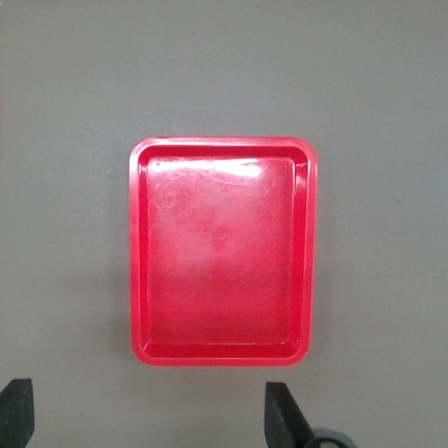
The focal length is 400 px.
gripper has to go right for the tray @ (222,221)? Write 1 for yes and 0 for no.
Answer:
1
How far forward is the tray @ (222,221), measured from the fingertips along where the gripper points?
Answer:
431 millimeters
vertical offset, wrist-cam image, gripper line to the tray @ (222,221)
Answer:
47 millimeters up
